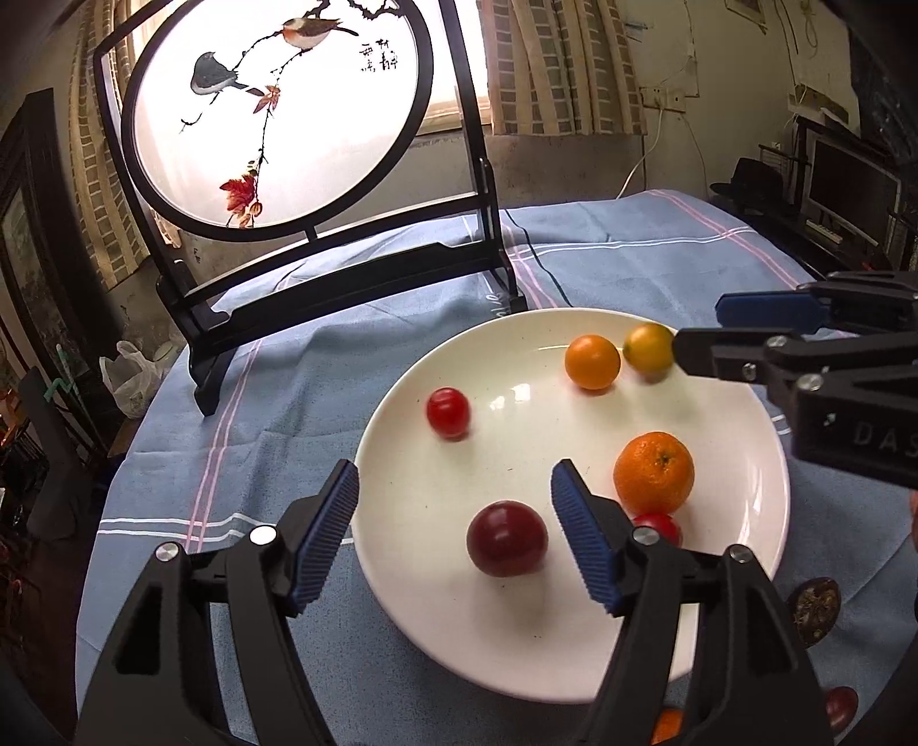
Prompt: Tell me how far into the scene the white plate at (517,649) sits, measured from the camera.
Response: 12.3 centimetres

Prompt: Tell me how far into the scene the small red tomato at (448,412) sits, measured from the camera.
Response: 20.8 centimetres

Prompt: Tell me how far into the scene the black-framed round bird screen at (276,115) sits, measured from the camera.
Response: 21.3 centimetres

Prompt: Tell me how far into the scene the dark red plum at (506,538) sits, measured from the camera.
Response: 14.1 centimetres

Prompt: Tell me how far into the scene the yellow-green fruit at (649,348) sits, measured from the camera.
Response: 21.1 centimetres

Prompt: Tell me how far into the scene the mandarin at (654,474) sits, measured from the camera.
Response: 14.5 centimetres

